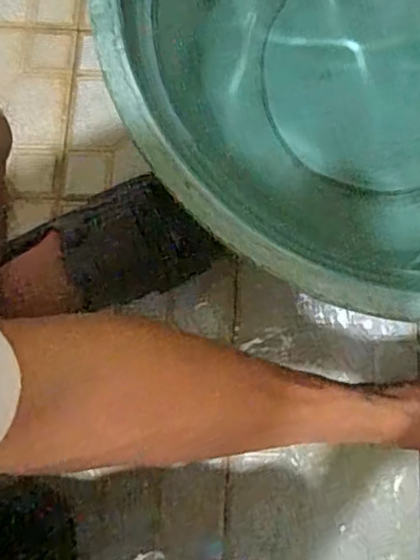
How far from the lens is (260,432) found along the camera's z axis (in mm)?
364

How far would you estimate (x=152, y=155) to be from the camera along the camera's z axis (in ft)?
1.20

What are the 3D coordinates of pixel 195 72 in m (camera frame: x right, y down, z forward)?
(-0.014, -0.199, 0.521)

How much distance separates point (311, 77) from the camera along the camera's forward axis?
0.54 metres

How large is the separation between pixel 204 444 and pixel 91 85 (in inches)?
18.19

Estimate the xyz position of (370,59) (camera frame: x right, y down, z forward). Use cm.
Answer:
(16.5, -22.8, 53.6)

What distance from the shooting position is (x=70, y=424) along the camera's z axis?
30.0 centimetres

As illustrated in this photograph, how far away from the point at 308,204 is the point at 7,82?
0.39 meters

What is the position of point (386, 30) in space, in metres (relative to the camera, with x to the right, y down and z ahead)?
(0.180, -0.255, 0.521)

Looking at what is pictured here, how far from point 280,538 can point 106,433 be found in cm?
40.9

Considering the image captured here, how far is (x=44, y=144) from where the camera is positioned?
675 millimetres

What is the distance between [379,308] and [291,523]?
376 mm

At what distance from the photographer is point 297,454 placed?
2.142ft

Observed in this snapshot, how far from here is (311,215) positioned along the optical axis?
1.850 ft

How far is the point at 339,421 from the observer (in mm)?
385

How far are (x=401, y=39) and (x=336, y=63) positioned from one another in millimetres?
73

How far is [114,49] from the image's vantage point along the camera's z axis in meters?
0.37
